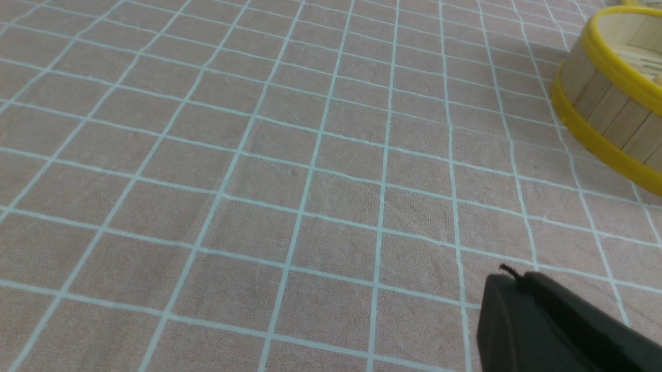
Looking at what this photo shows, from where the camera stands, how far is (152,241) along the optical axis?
0.25 meters

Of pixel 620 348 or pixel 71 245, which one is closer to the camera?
pixel 620 348

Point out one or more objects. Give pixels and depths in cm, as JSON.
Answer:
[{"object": "steamer wall", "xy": [610, 108], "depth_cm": 36.2}]

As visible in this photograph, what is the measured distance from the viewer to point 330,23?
48.9 centimetres

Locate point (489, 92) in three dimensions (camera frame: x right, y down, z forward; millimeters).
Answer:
(145, -93, 439)

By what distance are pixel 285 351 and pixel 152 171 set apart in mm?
141

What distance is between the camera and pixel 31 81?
1.065 ft

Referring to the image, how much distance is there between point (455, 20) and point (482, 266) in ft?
1.20

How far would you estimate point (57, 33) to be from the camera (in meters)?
0.37

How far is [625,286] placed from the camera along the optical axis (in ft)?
0.96

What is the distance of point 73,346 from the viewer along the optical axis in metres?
0.20

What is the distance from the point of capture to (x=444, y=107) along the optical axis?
1.326 ft

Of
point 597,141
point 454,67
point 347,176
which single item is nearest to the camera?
point 347,176

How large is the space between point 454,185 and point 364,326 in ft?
0.45

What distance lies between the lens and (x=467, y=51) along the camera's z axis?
49.2 cm

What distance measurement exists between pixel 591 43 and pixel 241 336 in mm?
356

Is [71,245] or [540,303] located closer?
[540,303]

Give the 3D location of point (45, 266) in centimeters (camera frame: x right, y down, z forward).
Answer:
(-14.0, 3.6, 22.7)
